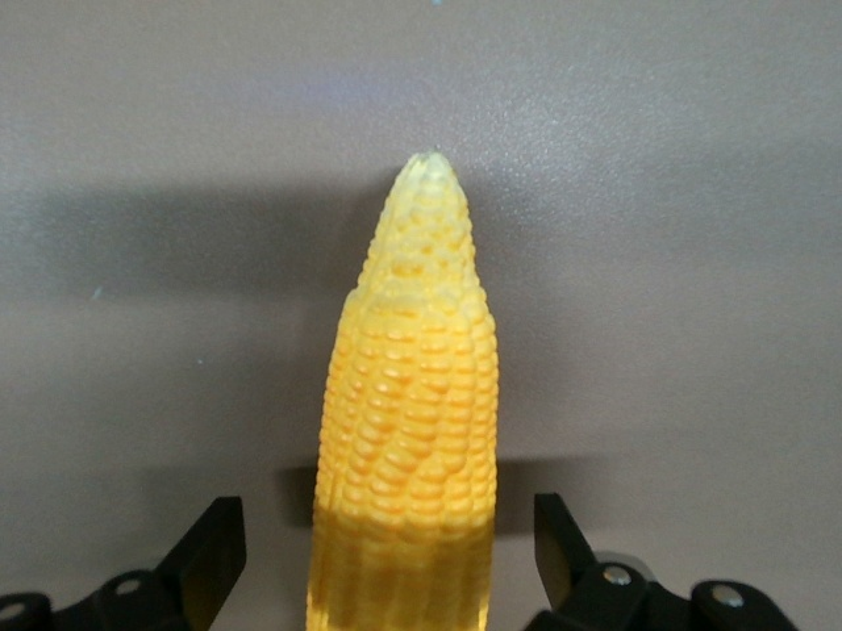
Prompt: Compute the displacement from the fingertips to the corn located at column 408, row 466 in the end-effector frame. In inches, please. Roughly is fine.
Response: right 0, up 1, back 2

